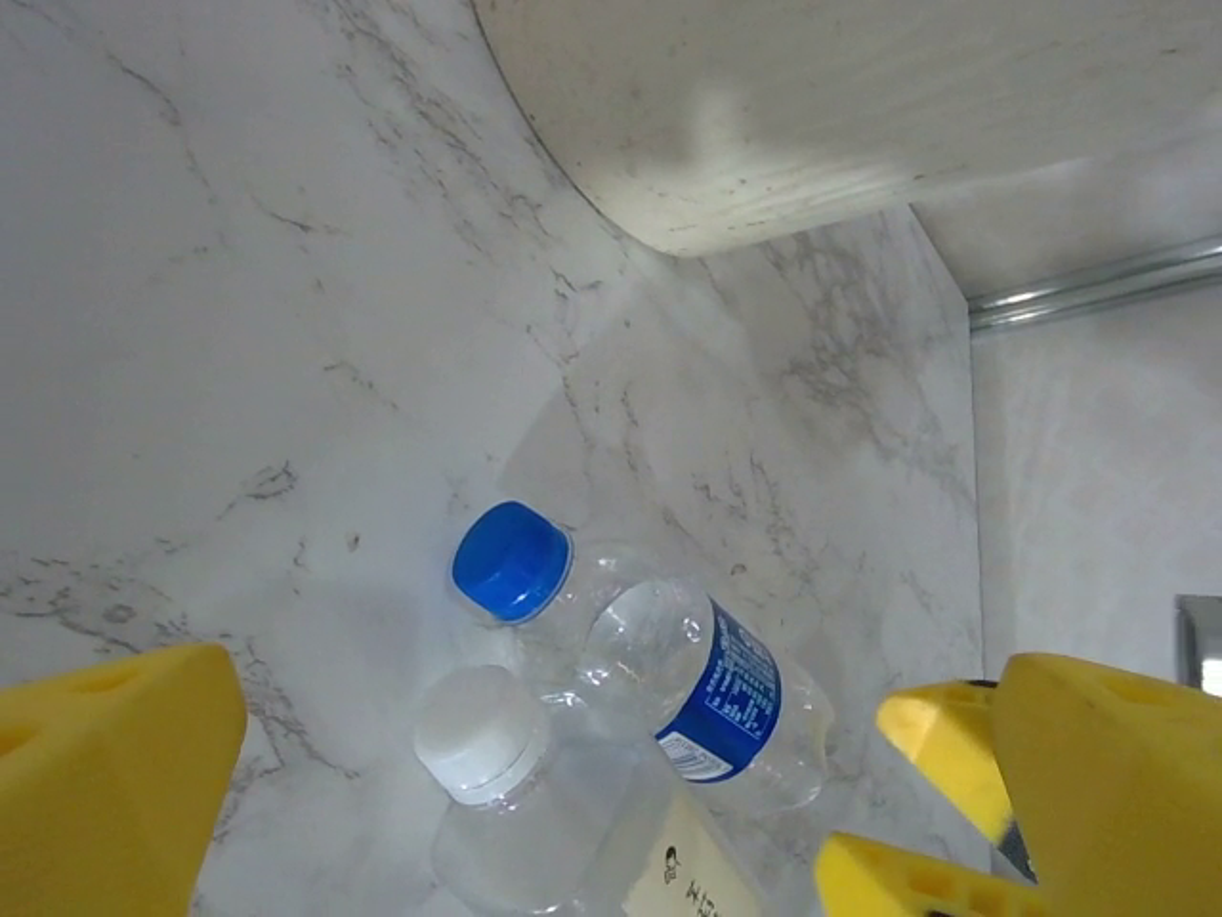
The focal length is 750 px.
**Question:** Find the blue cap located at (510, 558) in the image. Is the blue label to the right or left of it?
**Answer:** right

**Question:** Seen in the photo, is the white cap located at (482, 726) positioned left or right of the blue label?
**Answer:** left

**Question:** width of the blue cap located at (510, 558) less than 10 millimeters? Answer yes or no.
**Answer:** No.

